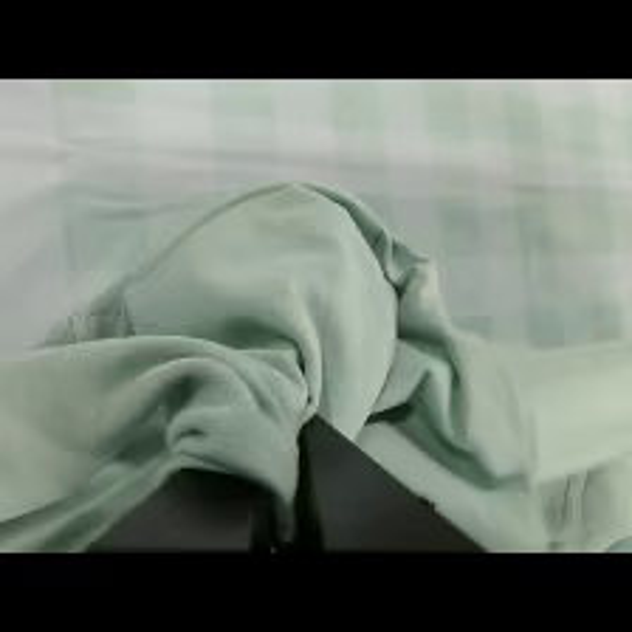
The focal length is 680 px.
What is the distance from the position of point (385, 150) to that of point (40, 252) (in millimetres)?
211

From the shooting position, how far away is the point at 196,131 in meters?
0.332

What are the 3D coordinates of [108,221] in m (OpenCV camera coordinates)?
(-0.083, -0.047, 0.304)

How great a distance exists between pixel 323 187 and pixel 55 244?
125 mm

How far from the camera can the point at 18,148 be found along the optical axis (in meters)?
0.285

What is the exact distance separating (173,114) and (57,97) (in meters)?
0.055

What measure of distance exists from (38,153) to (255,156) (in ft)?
0.358

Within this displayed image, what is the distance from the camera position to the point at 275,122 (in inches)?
14.13

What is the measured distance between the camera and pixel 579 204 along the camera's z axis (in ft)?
1.662

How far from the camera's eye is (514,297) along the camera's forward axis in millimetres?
459

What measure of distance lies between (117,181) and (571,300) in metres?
0.341

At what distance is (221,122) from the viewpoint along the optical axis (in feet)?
1.119

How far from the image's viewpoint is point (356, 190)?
0.387 meters

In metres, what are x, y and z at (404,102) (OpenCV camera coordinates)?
(0.067, -0.136, 0.411)

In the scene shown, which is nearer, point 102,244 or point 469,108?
point 102,244

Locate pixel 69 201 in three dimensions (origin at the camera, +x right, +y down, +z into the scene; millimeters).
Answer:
(-98, -55, 295)

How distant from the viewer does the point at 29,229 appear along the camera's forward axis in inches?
11.21

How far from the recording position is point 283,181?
351 millimetres

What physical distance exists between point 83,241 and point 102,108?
63mm

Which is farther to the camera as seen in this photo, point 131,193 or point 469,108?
point 469,108

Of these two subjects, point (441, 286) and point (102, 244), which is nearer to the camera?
point (102, 244)
